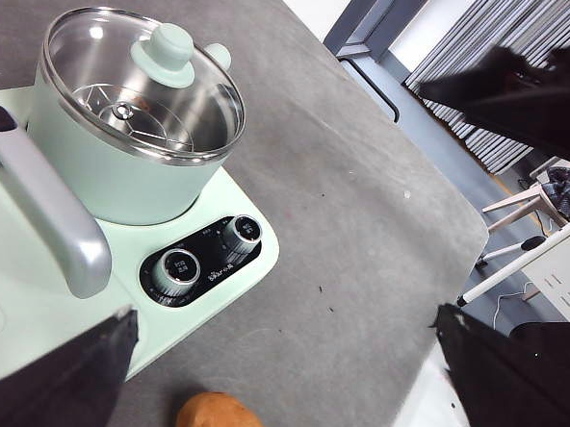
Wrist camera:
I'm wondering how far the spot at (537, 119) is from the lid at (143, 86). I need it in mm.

273 mm.

